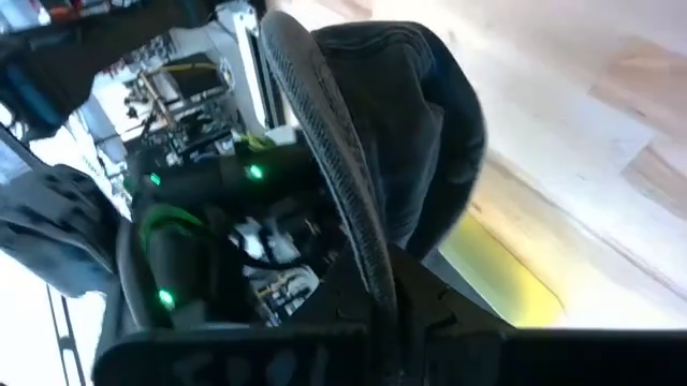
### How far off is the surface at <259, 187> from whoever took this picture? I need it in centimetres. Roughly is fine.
21

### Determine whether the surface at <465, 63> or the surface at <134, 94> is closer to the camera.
surface at <465, 63>

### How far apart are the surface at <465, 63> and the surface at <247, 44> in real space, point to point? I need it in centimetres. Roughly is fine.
53

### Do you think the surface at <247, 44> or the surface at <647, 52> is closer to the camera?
surface at <647, 52>

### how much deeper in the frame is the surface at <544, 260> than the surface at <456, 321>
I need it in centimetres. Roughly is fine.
28

